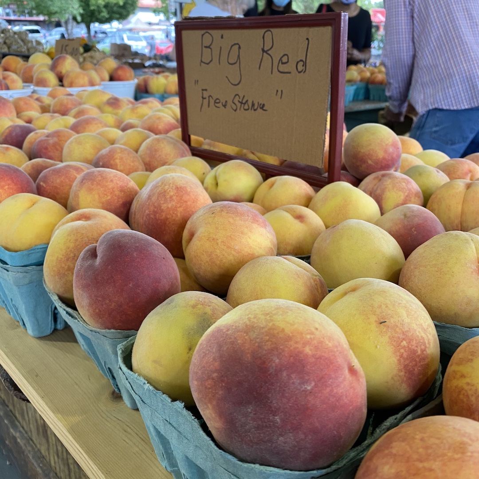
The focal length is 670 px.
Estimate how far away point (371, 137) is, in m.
0.582
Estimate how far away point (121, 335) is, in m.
0.398
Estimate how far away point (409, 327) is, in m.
0.360
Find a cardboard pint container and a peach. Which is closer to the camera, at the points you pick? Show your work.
Cardboard pint container: at (98, 346), depth ~ 42.1 cm
Peach: at (265, 381), depth ~ 32.4 cm
Compare the depths: 32.4 < 42.1
Answer: peach
